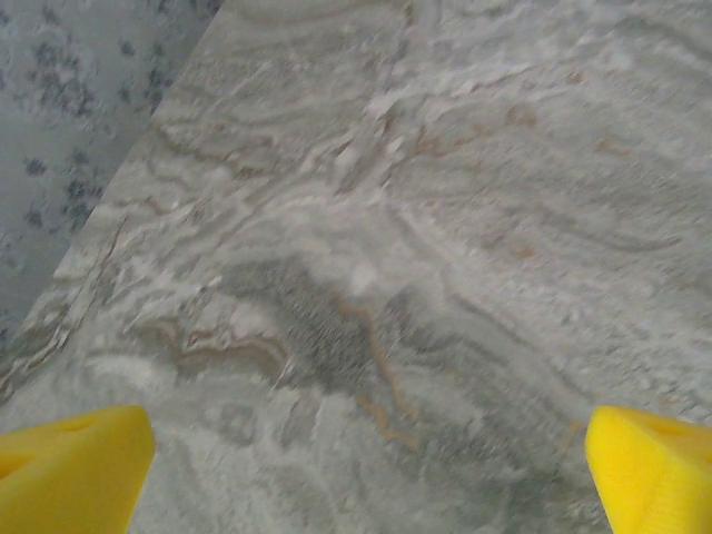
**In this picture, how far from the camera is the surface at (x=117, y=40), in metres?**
0.316

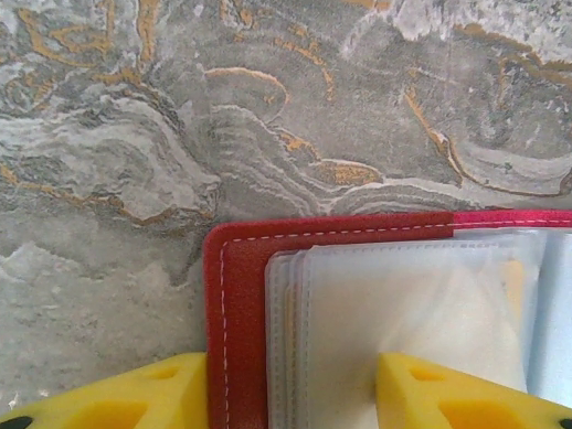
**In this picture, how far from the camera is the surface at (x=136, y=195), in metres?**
0.084

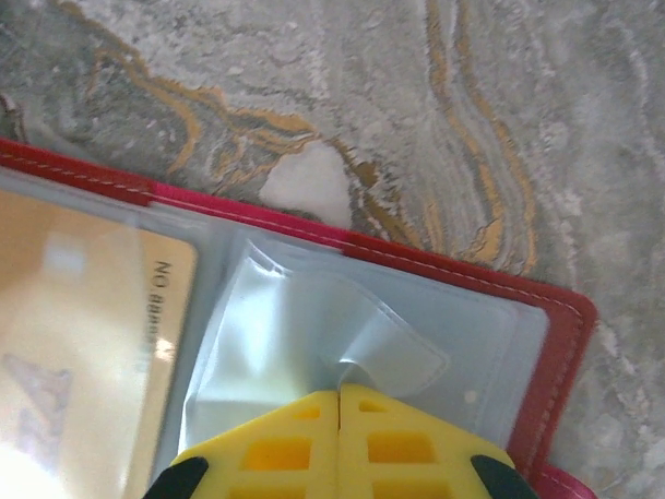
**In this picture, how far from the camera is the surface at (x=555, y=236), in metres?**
0.095

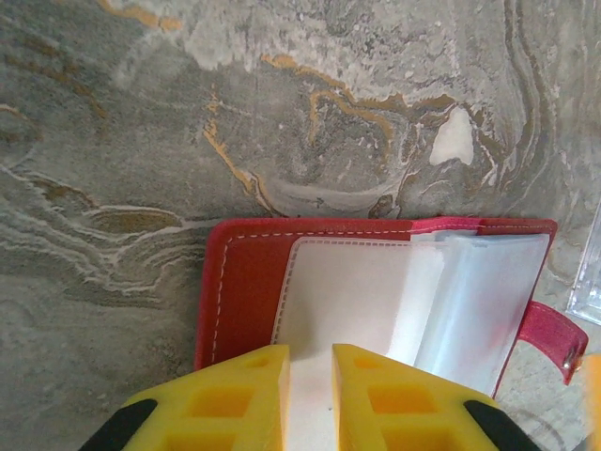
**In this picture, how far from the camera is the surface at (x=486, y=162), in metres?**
0.127

